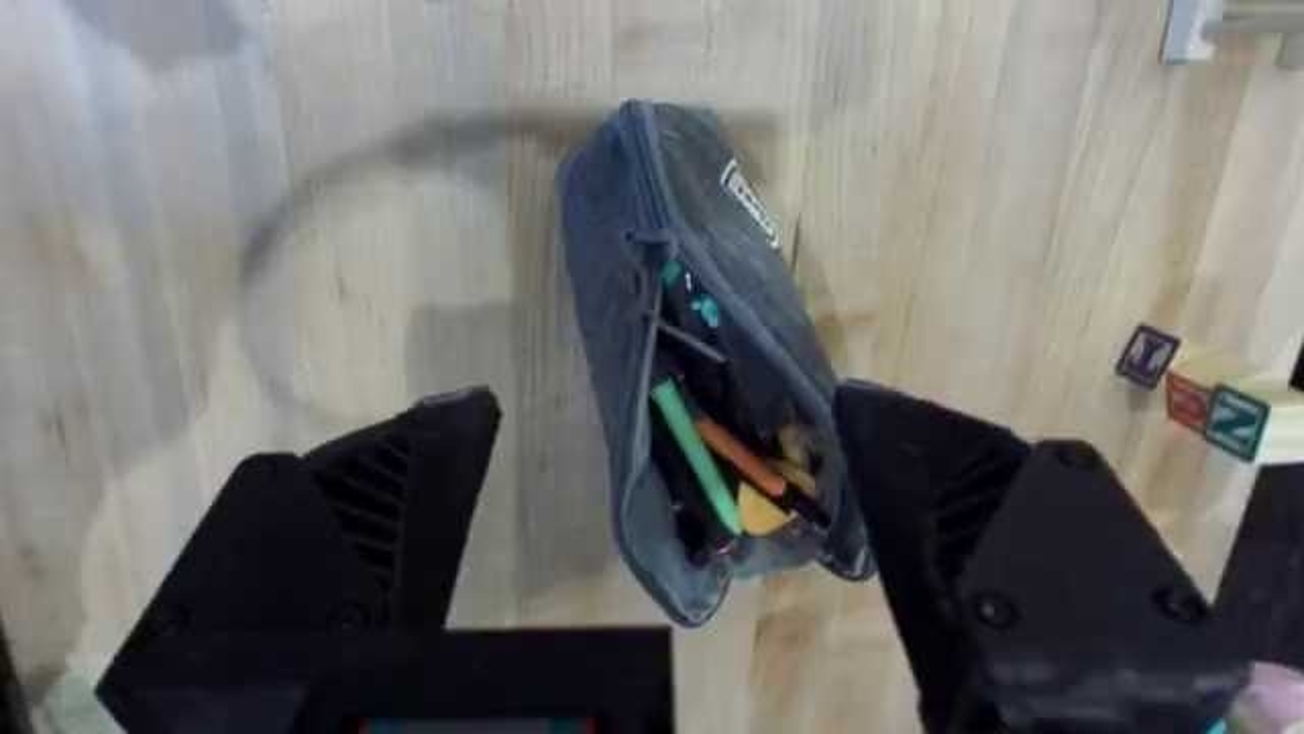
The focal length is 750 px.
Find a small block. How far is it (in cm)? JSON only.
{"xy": [1152, 345], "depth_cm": 39.7}
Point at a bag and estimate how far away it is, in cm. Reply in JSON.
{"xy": [695, 325], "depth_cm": 28.0}
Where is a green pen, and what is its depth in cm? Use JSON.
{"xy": [667, 398], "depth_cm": 31.7}
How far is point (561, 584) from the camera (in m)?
0.403
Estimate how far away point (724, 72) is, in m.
0.330
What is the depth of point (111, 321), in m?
0.322
